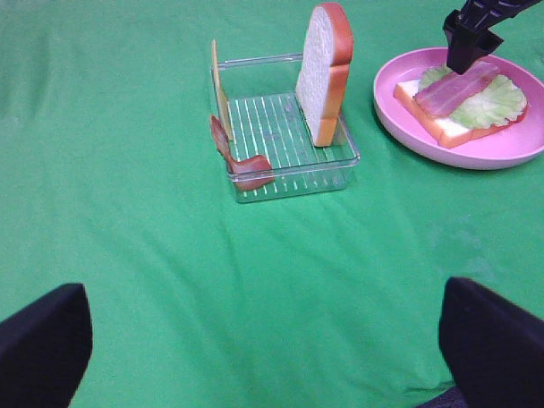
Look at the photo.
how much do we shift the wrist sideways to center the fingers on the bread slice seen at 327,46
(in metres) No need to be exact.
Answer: 0.07 right
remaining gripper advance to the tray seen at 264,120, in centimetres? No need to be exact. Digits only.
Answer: 44
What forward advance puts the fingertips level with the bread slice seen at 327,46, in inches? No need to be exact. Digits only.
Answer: 14
